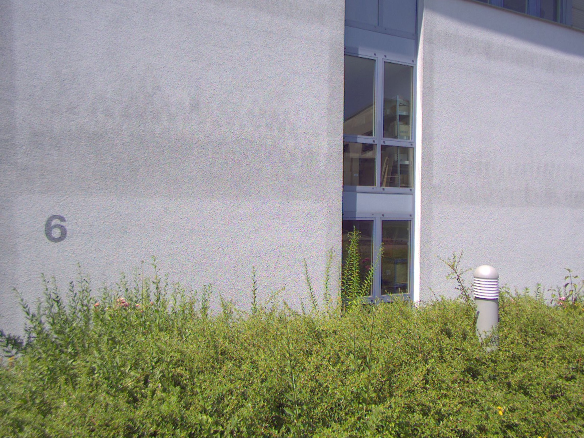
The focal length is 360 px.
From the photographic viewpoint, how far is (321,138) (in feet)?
22.7

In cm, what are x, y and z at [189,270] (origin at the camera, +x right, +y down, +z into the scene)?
(-174, 85, 603)

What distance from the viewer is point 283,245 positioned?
22.0 ft

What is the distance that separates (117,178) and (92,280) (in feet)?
5.21

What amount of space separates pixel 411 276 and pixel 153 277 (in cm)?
539

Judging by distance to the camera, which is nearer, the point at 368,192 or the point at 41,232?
the point at 41,232

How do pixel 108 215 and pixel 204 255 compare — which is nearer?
pixel 108 215

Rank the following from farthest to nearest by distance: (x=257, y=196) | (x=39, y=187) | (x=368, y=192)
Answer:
(x=368, y=192) → (x=257, y=196) → (x=39, y=187)

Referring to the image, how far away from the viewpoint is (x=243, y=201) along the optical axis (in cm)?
637

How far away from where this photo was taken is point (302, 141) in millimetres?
6779

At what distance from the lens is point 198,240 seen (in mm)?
6071

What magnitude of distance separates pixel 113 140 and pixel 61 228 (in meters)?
1.51

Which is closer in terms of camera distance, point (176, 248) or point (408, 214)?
point (176, 248)

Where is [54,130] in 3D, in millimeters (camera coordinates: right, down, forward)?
(-3543, -1268, 5203)

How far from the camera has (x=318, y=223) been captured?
22.8ft

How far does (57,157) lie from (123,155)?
0.92 m

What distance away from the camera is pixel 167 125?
5852 mm

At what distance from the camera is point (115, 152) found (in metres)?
5.54

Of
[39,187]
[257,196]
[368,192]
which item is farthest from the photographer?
[368,192]

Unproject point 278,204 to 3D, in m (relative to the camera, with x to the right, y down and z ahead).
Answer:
(-0.25, -0.26, 6.63)

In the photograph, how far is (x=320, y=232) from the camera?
22.9 ft

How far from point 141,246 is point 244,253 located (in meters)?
1.74

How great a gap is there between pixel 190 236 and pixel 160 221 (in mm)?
555
